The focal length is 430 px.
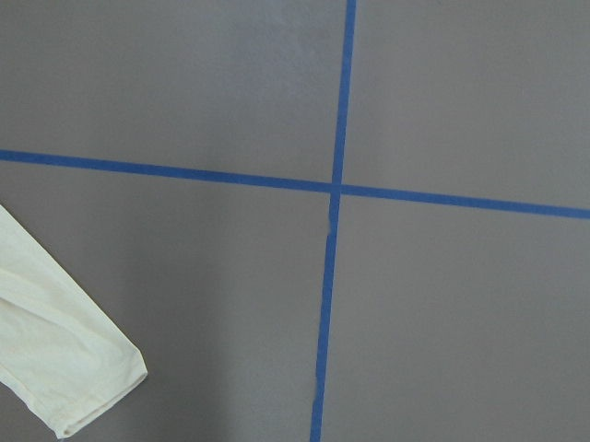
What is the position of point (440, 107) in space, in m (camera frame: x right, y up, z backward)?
(0.146, 0.114, -0.432)

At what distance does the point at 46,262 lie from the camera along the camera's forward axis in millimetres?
394

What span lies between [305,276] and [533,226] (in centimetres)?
23.5

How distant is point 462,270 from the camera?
42.1cm

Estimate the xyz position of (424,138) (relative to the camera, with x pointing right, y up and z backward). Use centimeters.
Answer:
(12.9, 8.2, -42.8)

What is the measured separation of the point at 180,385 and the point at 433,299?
0.836ft

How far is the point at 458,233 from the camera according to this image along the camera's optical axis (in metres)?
0.42

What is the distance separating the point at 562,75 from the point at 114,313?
0.51 metres

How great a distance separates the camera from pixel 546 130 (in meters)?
0.44

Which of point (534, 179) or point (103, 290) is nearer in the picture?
point (103, 290)

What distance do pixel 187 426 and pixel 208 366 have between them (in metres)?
0.06

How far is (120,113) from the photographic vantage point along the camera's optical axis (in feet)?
1.35

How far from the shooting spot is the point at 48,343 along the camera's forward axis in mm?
390

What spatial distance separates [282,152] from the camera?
0.42m

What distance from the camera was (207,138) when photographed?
1.358 ft

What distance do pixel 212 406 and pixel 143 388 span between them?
2.60 inches

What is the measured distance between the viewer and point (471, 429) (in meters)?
0.41

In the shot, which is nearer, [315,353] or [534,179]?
[315,353]

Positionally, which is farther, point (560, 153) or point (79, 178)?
point (560, 153)

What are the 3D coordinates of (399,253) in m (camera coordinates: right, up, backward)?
(0.101, -0.033, -0.418)

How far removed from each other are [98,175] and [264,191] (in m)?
0.16
